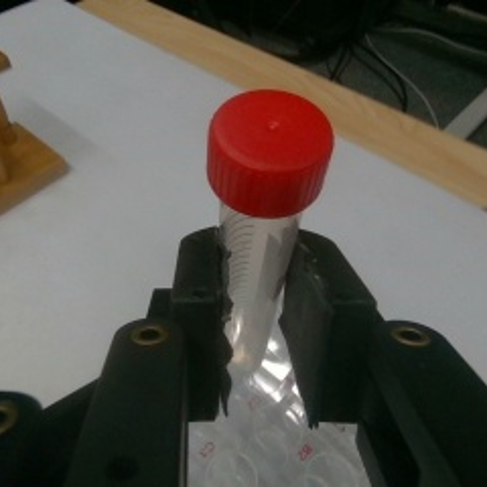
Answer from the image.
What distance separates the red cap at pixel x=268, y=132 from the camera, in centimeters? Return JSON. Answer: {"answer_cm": 5.8}
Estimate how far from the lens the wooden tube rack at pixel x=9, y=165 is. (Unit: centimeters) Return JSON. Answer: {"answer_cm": 32.4}
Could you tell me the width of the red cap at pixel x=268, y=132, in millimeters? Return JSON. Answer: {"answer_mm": 15}
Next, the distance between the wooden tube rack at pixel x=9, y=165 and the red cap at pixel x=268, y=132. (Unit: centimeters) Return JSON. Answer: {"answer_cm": 31.1}
